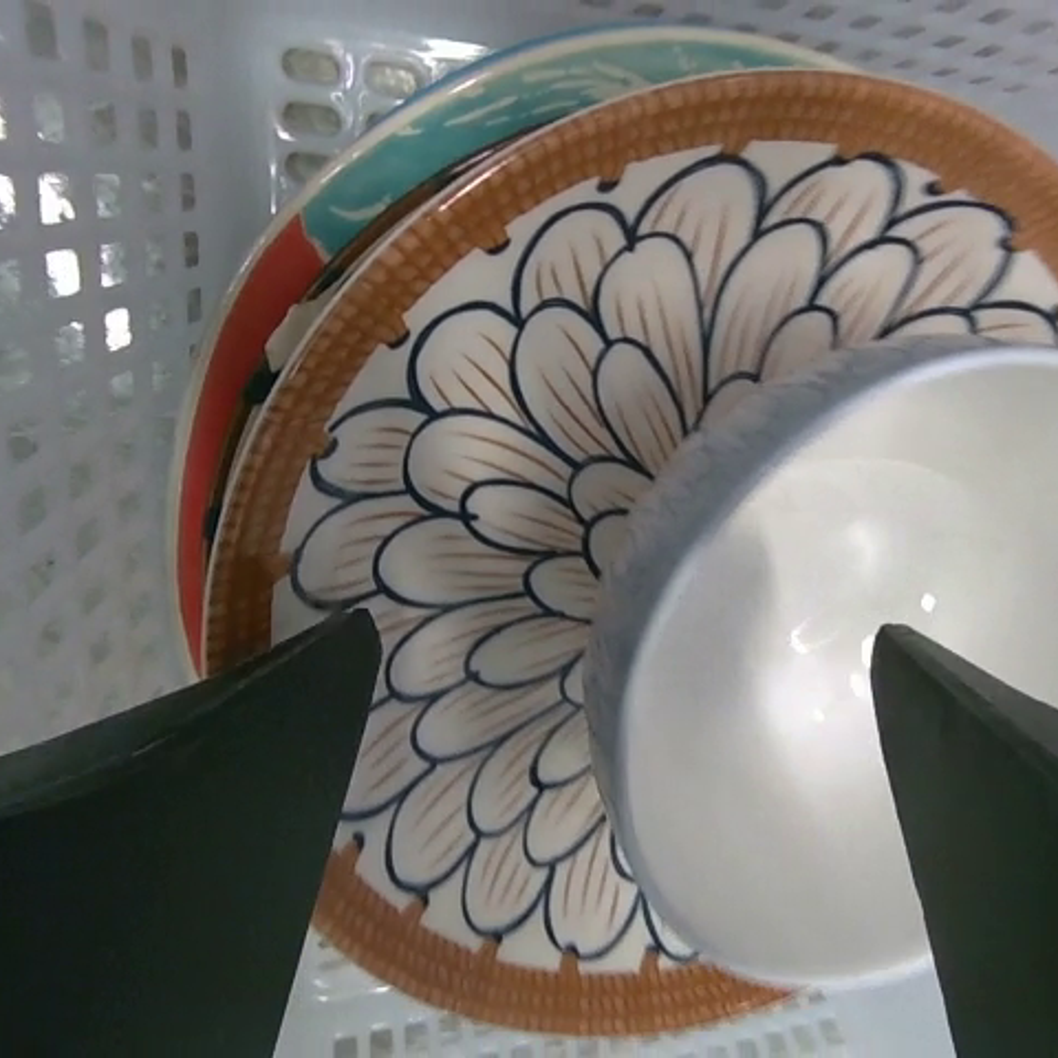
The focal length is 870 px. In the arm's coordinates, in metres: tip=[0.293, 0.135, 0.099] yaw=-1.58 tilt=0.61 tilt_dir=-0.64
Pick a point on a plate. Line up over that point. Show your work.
Plate: at (655, 254)
Where the gripper would land: (566, 558)
Offset right in the image ~ 0.016 m
Offset up in the image ~ 0.060 m
Image right, in the arm's axes = (cos(yaw), sin(yaw)) = (cos(-1.58), sin(-1.58)) = (-0.009, -1.000)
Image up, in the arm's axes = (-sin(yaw), cos(yaw)) = (1.000, -0.009)
Move = offset right * image right + offset up * image up = 0.016 * (-0.009, -1.000) + 0.060 * (1.000, -0.009) = (0.060, -0.017) m
Goal = tip + move = (0.293, 0.135) + (0.060, -0.017) = (0.353, 0.118) m
Distance to move = sqrt(0.060**2 + (-0.017)**2) = 0.062 m
Lined up already (within 0.02 m)? 0.062 >= 0.02, so no
